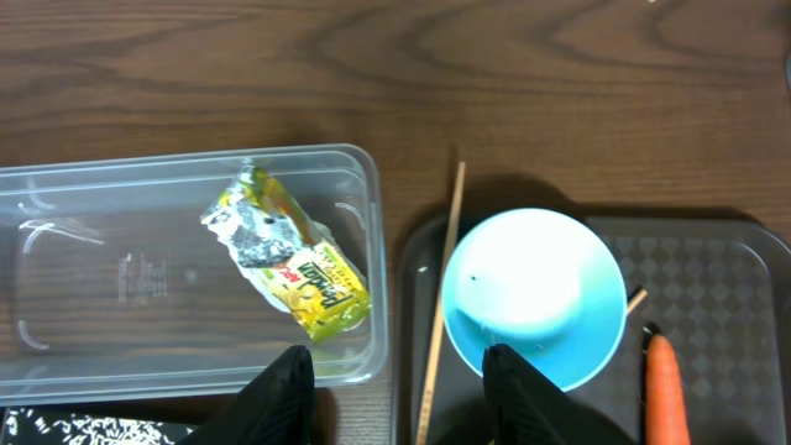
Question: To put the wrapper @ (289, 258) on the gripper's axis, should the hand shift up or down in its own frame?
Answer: Down.

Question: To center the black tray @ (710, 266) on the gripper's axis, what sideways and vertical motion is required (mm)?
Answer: Right 241 mm / down 93 mm.

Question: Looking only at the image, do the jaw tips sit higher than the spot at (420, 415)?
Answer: Yep.

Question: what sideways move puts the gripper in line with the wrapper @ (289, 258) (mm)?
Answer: Left 74 mm.

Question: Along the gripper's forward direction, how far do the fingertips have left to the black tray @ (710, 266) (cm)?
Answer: 19.1 cm.

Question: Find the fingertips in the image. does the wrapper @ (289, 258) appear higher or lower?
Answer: Higher.

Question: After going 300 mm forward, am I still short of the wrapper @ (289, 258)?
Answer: Nope.

